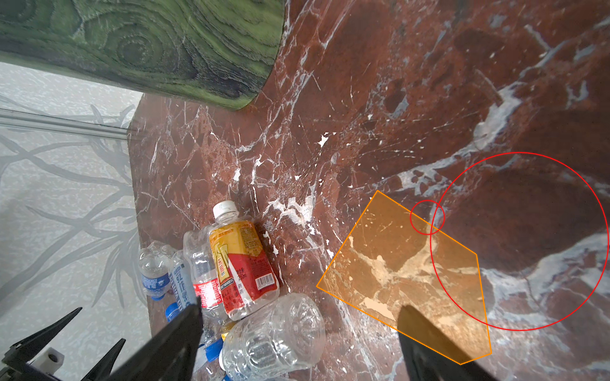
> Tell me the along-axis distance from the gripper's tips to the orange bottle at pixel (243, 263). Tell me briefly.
Approx. 4.9 inches.
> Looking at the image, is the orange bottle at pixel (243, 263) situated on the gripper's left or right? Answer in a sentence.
Pretty sure it's left.
